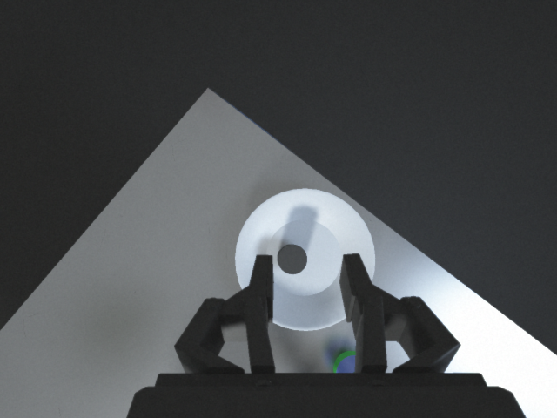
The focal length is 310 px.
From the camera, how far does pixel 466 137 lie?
1.210 m

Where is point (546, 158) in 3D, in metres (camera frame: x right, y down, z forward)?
(1.043, -0.194, 1.211)

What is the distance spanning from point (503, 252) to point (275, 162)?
3.834ft

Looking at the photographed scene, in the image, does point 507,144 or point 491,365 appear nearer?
point 491,365

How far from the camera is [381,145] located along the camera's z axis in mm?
1196

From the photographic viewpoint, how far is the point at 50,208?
3.718ft

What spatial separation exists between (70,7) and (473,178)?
1697 millimetres

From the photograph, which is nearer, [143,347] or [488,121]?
[143,347]

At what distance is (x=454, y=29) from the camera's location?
125.5cm

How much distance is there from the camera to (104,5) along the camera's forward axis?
4.000ft

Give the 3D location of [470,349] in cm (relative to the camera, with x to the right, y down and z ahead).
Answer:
(23.2, 17.0, 37.8)

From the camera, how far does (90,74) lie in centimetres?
118.9

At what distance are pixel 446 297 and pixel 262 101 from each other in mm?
1005

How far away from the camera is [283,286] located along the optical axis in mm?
375

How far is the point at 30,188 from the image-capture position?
113.8 cm

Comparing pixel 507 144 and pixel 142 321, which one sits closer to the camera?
pixel 142 321

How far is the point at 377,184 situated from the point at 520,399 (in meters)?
0.872
